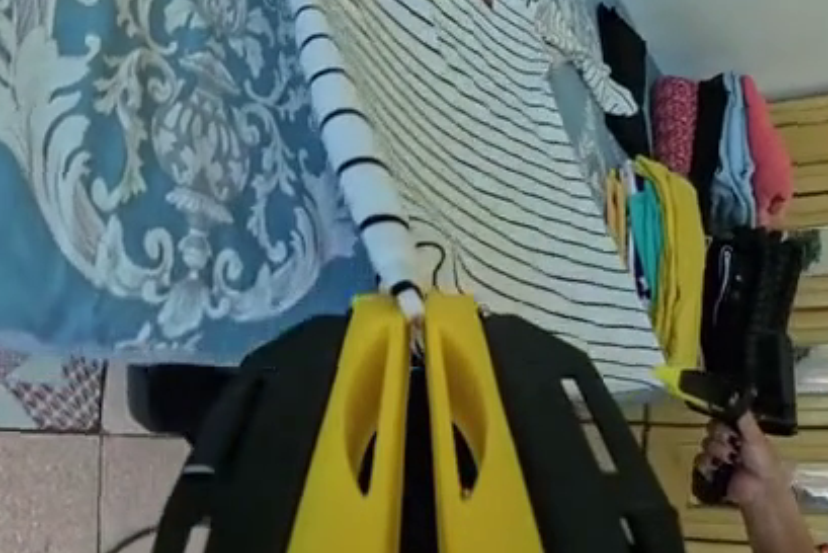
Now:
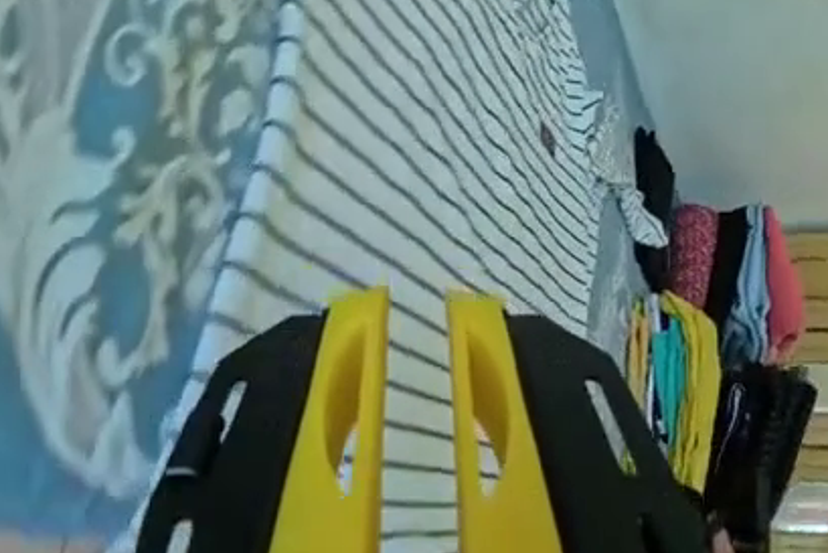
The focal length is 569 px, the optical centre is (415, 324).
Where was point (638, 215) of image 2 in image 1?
[605, 86]
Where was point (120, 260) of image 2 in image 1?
[101, 123]
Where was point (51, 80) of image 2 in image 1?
[34, 8]
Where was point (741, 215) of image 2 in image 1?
[719, 83]
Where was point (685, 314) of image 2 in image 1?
[659, 176]
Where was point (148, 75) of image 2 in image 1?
out of view
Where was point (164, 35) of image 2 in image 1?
out of view
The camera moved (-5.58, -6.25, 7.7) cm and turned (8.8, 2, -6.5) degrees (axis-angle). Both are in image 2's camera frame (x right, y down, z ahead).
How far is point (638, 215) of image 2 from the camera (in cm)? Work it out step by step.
Same point in image 1: (605, 86)
Lens distortion: too large to triangulate
Depth ~ 114.7 cm
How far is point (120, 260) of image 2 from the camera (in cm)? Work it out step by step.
Same point in image 1: (101, 123)
Lens distortion: too large to triangulate
Depth ~ 21.1 cm
